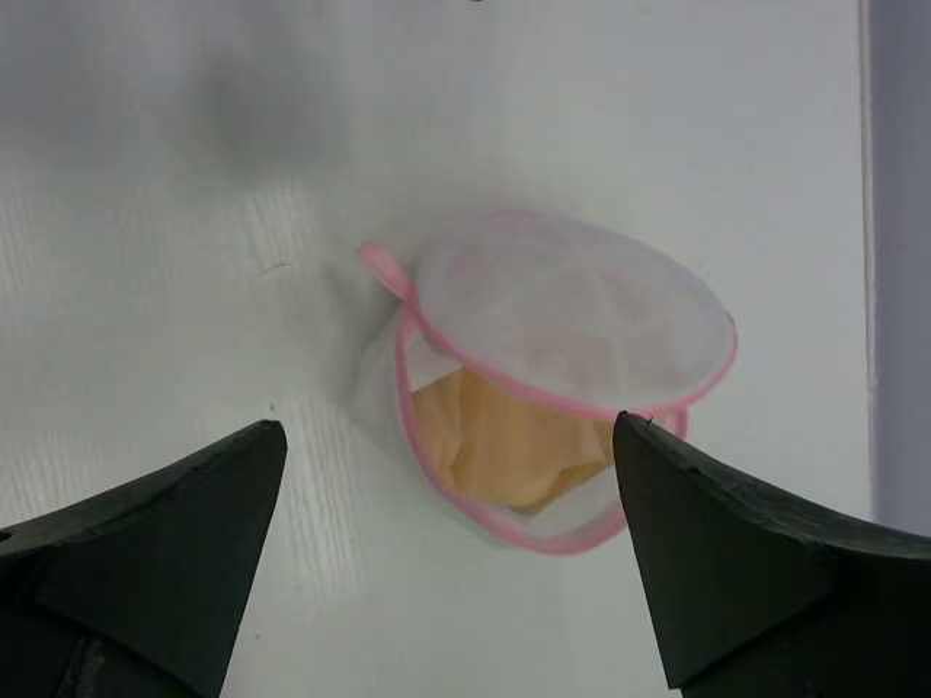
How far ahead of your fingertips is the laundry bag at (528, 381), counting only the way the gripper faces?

~5.6cm

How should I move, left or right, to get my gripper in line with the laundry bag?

Right

